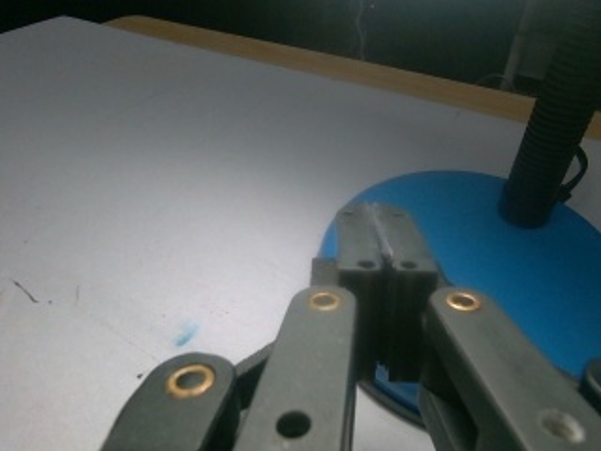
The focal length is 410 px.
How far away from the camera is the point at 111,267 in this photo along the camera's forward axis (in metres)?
0.21

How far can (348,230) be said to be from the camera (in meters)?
0.09

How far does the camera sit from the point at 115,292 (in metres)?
0.20

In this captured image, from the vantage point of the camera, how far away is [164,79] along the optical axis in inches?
15.35

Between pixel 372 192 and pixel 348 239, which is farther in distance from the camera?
pixel 372 192

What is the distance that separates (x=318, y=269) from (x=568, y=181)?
226 millimetres

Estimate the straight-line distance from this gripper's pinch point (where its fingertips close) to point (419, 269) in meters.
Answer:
0.04

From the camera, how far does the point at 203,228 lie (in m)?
0.23

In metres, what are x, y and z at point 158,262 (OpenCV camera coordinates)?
(-0.072, 0.019, 0.216)

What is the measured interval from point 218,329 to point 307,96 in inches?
9.20

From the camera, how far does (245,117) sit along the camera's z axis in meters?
0.33

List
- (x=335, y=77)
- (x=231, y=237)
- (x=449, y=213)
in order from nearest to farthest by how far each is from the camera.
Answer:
(x=449, y=213) < (x=231, y=237) < (x=335, y=77)

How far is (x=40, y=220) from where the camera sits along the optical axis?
0.807 ft

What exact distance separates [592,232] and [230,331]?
0.17 metres

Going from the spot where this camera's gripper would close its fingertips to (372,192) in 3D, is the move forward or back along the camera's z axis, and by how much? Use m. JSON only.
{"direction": "forward", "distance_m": 0.099}

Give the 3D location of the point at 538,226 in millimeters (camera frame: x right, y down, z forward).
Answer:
(112, 0, 182)

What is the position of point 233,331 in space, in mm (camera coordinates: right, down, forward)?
(-29, 46, 182)

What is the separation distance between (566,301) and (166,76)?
37.5 cm

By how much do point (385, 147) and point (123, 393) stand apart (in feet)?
0.71

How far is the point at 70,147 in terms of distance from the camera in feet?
1.00

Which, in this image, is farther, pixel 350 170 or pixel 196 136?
pixel 196 136

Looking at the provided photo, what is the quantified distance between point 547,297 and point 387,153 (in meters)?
0.15

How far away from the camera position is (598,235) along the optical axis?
6.97 inches

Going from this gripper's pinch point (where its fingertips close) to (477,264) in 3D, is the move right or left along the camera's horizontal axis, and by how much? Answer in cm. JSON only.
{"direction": "right", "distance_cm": 5.7}

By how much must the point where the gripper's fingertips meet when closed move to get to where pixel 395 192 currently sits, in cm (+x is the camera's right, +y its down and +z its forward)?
(3.0, -2.3, 9.6)

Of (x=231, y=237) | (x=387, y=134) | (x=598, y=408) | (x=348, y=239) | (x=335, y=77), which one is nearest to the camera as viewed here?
(x=598, y=408)

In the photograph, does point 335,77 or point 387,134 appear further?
point 335,77
